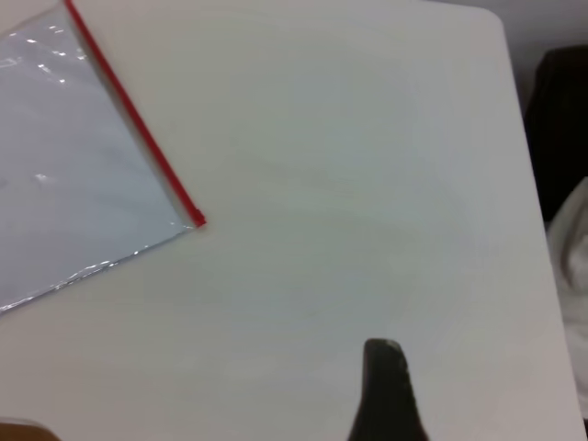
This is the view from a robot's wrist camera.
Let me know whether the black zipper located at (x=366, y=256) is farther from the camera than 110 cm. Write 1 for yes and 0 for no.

This image doesn't seem to have a black zipper in it.

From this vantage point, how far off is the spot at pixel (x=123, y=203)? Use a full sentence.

In this image, the depth of the spot at pixel (x=123, y=203) is roughly 54.1 cm.

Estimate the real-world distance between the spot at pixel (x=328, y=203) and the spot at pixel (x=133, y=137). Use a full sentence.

The estimated distance from the spot at pixel (x=133, y=137) to the spot at pixel (x=328, y=203) is 21.4 cm.

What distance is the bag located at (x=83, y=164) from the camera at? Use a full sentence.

Along the camera's viewing axis, the bag located at (x=83, y=164) is 55.9 cm out.

